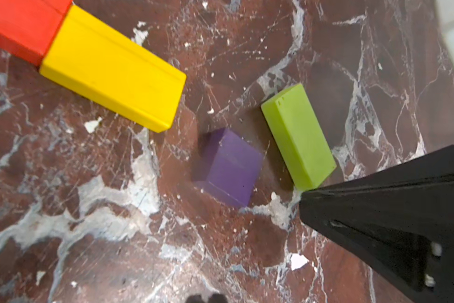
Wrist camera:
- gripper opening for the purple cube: 3.2 centimetres.
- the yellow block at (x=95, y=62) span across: 3.1 centimetres.
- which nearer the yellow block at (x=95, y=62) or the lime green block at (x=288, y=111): The yellow block.
